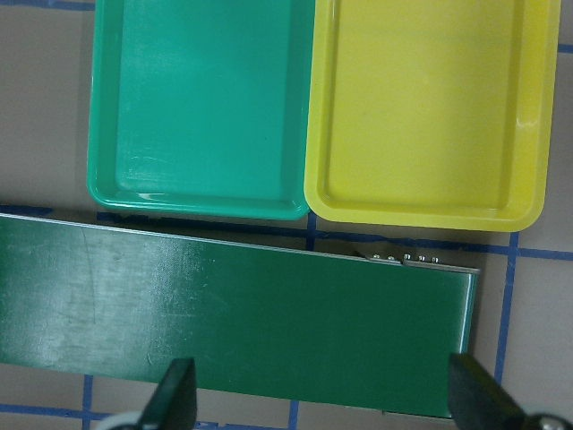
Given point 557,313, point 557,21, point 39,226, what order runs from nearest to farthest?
1. point 39,226
2. point 557,21
3. point 557,313

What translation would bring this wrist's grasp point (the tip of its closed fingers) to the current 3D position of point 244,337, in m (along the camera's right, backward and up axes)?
(-0.058, -0.258, -0.066)

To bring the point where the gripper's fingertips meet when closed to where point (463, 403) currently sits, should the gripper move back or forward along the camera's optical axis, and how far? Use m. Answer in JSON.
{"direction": "back", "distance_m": 0.028}

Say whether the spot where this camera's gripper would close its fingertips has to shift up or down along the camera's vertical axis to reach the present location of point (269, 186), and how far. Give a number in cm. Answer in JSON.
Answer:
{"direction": "up", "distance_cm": 9.0}

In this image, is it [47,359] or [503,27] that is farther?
[503,27]

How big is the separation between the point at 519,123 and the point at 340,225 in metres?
0.236

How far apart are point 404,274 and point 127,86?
1.212 ft

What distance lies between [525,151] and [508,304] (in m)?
0.179

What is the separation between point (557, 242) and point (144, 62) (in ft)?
1.722

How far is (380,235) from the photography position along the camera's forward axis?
0.486 metres

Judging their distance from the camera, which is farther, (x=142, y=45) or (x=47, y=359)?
(x=142, y=45)

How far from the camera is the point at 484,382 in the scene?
0.121m

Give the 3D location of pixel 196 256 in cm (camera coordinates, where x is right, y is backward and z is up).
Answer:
(-9.5, -41.5, -4.4)

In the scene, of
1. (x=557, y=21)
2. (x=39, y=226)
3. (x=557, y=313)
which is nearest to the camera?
(x=39, y=226)

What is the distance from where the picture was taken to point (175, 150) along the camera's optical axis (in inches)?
18.81

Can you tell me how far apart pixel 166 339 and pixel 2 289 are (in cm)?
17.4

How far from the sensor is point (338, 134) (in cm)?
47.9

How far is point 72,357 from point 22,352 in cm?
5.1

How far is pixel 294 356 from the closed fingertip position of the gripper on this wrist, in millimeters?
274

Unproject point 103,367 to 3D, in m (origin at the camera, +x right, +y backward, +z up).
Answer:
(-0.191, -0.419, -0.158)

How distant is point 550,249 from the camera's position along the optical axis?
48.8 cm

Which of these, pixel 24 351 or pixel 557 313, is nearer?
pixel 24 351

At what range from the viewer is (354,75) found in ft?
1.563

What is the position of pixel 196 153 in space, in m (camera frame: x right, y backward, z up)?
(-0.110, -0.478, 0.068)

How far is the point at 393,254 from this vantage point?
0.487 meters

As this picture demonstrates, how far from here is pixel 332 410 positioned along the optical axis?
494 mm

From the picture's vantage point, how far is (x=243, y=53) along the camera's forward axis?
1.556ft
